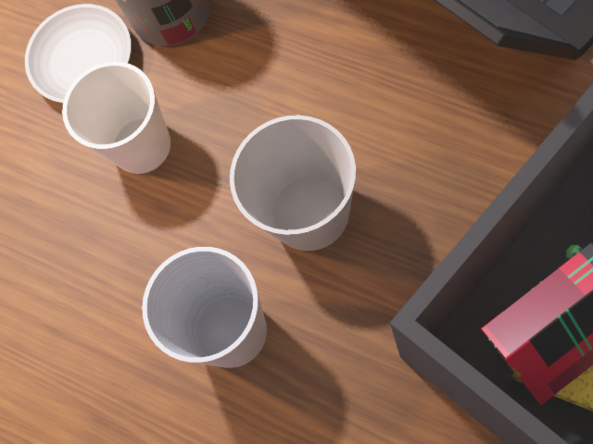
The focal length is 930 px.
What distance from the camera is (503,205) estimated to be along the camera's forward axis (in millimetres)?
576

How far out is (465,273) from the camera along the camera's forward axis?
0.60 m

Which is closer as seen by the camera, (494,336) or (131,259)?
(494,336)

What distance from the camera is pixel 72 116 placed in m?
0.70

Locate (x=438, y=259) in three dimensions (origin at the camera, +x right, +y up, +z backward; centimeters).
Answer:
(10.6, -2.8, -69.5)

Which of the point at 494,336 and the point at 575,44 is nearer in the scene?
the point at 494,336

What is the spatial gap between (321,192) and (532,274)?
0.17 metres

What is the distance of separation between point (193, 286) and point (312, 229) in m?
0.10

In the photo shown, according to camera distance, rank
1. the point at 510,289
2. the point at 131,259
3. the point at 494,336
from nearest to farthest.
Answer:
1. the point at 494,336
2. the point at 510,289
3. the point at 131,259

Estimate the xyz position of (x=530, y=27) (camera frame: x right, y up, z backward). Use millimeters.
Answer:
(164, 137, -653)

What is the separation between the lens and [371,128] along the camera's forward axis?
0.74 meters

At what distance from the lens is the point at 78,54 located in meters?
0.80

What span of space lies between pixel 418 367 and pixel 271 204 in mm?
170

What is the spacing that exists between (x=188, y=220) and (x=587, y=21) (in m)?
0.35

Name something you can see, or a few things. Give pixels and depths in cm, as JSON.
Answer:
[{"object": "box", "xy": [566, 323], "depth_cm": 54.0}, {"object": "cup", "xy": [295, 180], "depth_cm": 72.9}]

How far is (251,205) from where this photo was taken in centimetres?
67.2

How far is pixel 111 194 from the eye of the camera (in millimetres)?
755

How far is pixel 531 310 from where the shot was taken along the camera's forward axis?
544 mm
